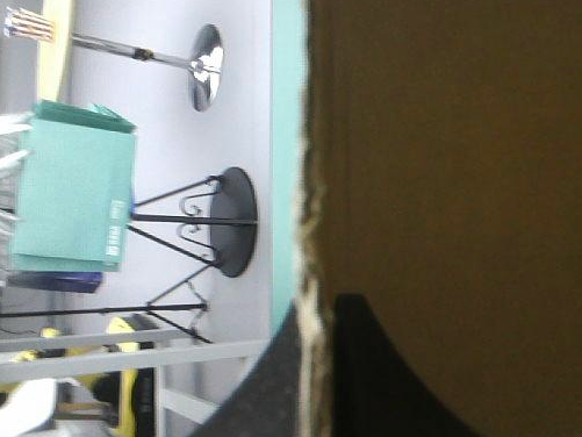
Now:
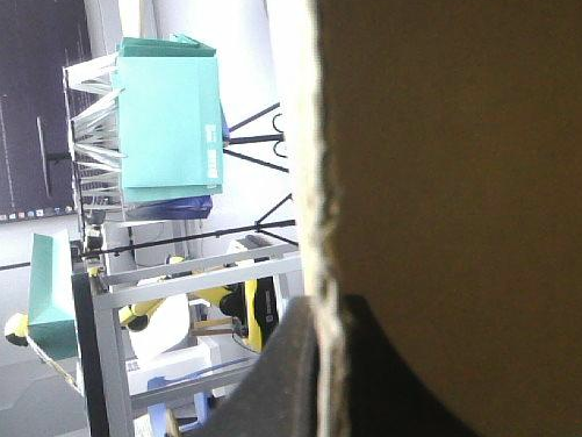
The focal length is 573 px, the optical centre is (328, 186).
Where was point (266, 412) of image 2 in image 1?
on the gripper
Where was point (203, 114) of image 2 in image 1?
[113, 189]
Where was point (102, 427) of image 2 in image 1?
out of view
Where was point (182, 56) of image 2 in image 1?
[101, 128]
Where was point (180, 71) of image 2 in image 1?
[96, 143]
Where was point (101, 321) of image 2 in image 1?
out of view
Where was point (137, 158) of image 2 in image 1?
[34, 224]
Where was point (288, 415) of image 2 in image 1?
on the gripper
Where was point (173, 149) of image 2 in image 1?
[75, 219]
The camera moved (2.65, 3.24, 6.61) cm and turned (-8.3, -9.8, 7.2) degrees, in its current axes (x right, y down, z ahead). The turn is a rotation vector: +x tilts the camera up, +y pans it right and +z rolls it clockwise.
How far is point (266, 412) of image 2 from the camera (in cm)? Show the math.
In image 1: it moves with the camera, so can't triangulate
Depth by eye ≈ 7.5 cm
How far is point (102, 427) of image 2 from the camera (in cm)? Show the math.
In image 1: out of view, so can't triangulate
Depth by eye ≈ 141.8 cm
